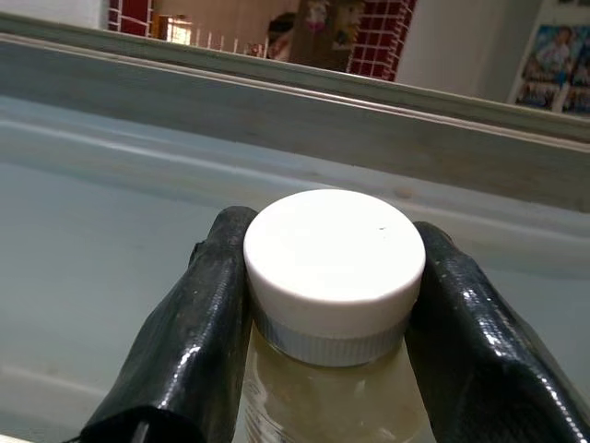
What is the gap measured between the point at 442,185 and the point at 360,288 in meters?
0.098

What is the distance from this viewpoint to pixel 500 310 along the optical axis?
0.205ft

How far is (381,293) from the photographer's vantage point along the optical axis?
0.065 metres

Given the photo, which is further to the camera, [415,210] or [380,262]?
[415,210]

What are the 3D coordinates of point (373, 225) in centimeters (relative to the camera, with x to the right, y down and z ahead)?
(1.7, 0.2, 7.9)

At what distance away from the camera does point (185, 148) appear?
0.156 meters

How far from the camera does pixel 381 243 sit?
0.075 m

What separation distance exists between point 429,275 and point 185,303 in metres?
0.045

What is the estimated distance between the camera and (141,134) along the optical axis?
15.8 centimetres

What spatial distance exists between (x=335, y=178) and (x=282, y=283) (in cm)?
9.3

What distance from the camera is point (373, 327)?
67 mm

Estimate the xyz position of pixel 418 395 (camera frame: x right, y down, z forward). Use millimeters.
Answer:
(28, 40, 84)

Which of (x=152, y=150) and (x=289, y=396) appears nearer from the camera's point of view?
(x=289, y=396)

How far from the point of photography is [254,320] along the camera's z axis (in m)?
0.077

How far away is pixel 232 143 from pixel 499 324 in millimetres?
121

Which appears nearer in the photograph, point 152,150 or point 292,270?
point 292,270

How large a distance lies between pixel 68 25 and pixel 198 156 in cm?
8.2

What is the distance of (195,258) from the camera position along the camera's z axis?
7.4 cm

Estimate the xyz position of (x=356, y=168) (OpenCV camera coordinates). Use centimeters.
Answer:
(2.5, -2.0, 15.1)

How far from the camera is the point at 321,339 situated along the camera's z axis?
2.66 inches

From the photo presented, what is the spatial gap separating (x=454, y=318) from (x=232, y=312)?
0.037 meters
